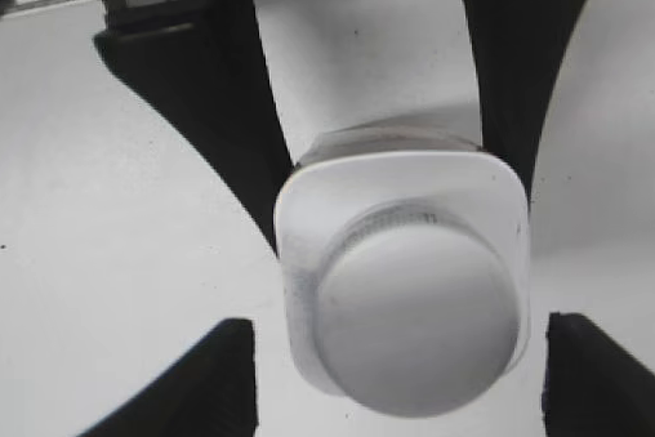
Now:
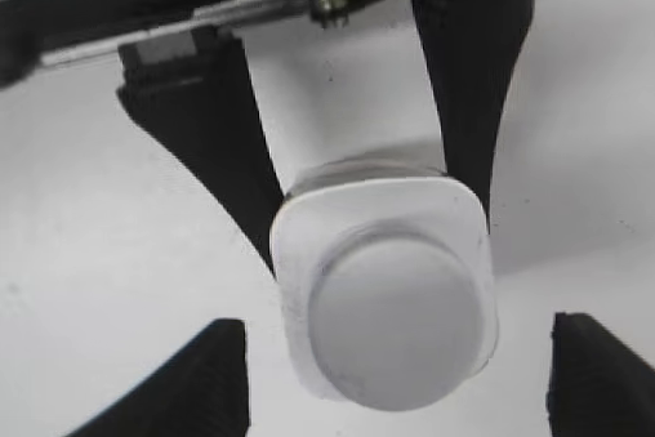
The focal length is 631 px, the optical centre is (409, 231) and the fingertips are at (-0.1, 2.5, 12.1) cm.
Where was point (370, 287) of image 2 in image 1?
[388, 276]
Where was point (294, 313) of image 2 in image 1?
[298, 299]
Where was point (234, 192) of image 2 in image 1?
[231, 159]
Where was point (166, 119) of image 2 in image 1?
[151, 71]
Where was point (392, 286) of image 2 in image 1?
[414, 278]
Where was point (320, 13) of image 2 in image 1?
out of view
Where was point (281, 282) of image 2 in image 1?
[285, 263]
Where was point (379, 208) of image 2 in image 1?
[403, 184]
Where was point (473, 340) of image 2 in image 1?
[504, 345]
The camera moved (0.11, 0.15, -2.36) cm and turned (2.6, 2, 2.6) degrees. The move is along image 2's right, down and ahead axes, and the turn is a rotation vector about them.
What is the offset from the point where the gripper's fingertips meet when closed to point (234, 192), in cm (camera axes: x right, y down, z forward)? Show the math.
Match in image 1: (231, 159)
Lens distortion: small
Corrected for the turn = (231, 159) rotated by (-2.6, -2, -2.6) degrees = (205, 196)
Parallax in x = 205 − 234 = -29 px
Pixels from centre = 205 − 409 = -204 px
Depth = (focal length × move right − pixels from centre × move ahead) ÷ parallax = (631 × 0.11 − (-204) × (-2.36)) ÷ (-29) = (69.41 − 481.44) ÷ (-29) = -412.03 ÷ (-29) = 14.2 cm
Right of the camera = (x − centre x) × depth ÷ focal length = (234 − 409) × 14.2 ÷ 631 = -3.9 cm
Down from the camera = (y − centre y) × depth ÷ focal length = (192 − 231) × 14.2 ÷ 631 = -0.9 cm
From the fingertips = (right, down, depth) − fingertips = (-3.9, -0.9, 14.2) − (-0.1, 2.5, 12.1) = (-3.8, -3.4, 2.1) cm
Between the fingers? no
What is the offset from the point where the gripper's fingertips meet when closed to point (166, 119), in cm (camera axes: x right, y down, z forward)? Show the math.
Match in image 1: (151, 71)
Lens distortion: small
Corrected for the turn = (151, 71) rotated by (-2.6, -2, -2.6) degrees = (121, 111)
Parallax in x = 121 − 166 = -45 px
Pixels from centre = 121 − 409 = -288 px
Depth = (focal length × move right − pixels from centre × move ahead) ÷ parallax = (631 × 0.11 − (-288) × (-2.36)) ÷ (-45) = (69.41 − 679.68) ÷ (-45) = -610.27 ÷ (-45) = 13.6 cm
Right of the camera = (x − centre x) × depth ÷ focal length = (166 − 409) × 13.6 ÷ 631 = -5.2 cm
Down from the camera = (y − centre y) × depth ÷ focal length = (119 − 231) × 13.6 ÷ 631 = -2.4 cm
From the fingertips = (right, down, depth) − fingertips = (-5.2, -2.4, 13.6) − (-0.1, 2.5, 12.1) = (-5.1, -4.9, 1.5) cm
Between the fingers? no
